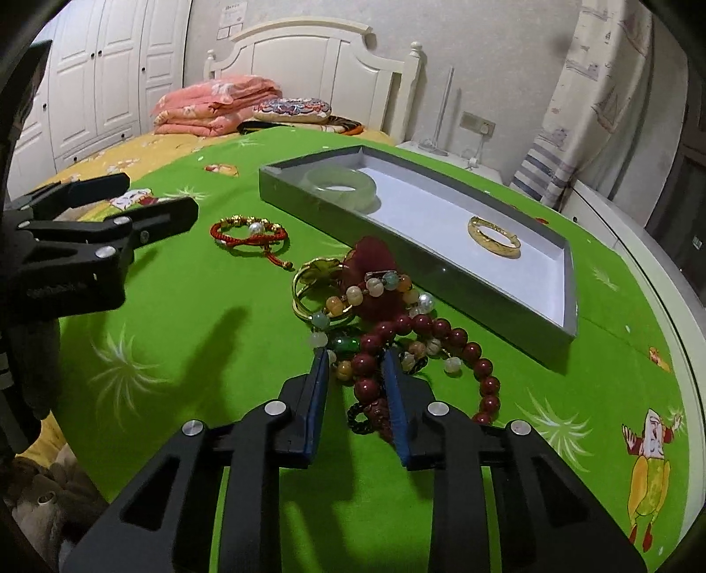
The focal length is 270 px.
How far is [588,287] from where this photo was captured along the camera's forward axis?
0.775 feet

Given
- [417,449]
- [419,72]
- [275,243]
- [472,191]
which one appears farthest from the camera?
[419,72]

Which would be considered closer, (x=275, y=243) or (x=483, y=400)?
(x=483, y=400)

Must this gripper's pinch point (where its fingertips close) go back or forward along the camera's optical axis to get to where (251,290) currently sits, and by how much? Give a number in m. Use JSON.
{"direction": "forward", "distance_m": 0.038}

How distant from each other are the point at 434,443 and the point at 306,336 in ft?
0.33

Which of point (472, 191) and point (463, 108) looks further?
point (463, 108)

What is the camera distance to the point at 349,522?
83mm

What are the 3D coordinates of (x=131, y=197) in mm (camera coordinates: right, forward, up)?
(-282, 242, 118)

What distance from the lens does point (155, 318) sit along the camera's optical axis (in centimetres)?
13.8

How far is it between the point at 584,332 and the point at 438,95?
4.499 ft

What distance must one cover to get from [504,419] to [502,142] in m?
1.43

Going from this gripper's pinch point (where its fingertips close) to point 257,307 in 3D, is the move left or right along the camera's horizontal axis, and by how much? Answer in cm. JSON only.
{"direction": "left", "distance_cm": 6.0}

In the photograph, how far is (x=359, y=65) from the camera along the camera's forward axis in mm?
1078

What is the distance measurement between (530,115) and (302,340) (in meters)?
1.48

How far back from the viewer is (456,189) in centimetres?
29.3

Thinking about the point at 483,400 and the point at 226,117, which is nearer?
the point at 483,400

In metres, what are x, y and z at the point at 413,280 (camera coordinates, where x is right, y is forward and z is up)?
(0.041, 0.188, 0.007)

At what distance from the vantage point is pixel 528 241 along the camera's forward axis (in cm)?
26.5

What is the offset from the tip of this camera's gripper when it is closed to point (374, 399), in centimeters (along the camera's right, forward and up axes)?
(0.8, -1.5, -1.2)

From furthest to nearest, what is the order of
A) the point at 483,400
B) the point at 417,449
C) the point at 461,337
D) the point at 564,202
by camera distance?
the point at 564,202 > the point at 461,337 > the point at 483,400 > the point at 417,449

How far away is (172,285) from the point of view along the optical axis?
0.521ft

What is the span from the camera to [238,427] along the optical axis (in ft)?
0.21

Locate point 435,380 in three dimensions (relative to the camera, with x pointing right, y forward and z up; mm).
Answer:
(44, 139, -48)

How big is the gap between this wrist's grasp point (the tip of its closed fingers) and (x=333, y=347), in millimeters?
17

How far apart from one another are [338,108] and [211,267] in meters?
1.50

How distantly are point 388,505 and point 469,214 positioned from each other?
0.958 feet

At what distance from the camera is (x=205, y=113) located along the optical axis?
3.289ft
